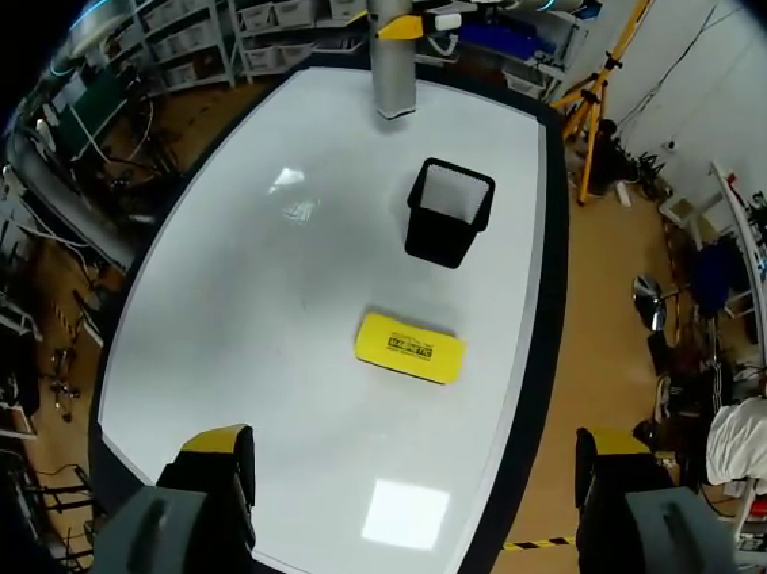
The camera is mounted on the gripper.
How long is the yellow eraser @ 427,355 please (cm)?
11.1
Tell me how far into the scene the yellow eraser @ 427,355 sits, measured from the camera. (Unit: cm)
28.7
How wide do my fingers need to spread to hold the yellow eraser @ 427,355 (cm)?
4.7
